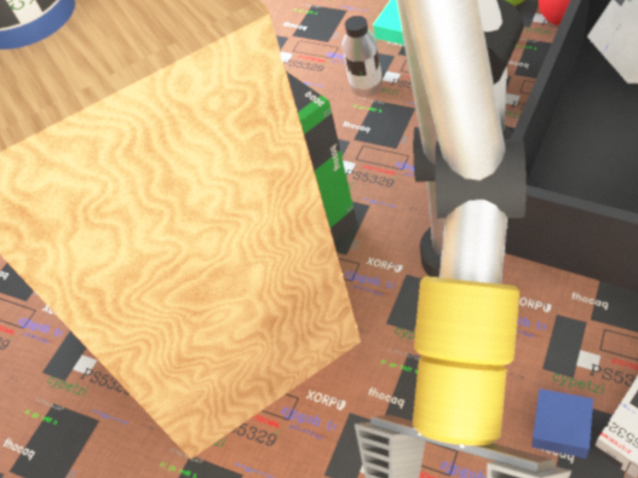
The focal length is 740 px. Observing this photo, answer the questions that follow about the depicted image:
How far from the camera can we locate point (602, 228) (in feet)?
2.412

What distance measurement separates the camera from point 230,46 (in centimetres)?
46.1

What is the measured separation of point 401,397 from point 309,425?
9.9cm

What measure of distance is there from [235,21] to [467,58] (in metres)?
0.148

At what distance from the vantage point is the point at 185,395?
0.698 metres

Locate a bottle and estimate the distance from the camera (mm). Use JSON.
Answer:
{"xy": [361, 58], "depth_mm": 980}

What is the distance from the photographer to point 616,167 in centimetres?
89.0

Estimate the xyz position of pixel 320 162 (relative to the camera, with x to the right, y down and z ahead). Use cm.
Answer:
(0.2, -8.1, 79.0)

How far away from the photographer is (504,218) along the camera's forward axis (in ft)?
1.593

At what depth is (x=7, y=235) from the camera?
469 mm

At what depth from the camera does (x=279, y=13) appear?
3.859 feet

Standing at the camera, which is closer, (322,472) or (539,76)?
(322,472)

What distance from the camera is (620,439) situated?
2.223 ft

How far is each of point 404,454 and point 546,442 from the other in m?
0.248

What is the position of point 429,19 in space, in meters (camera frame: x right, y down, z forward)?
(0.060, -0.120, 0.398)

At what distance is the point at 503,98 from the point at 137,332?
47.7 cm
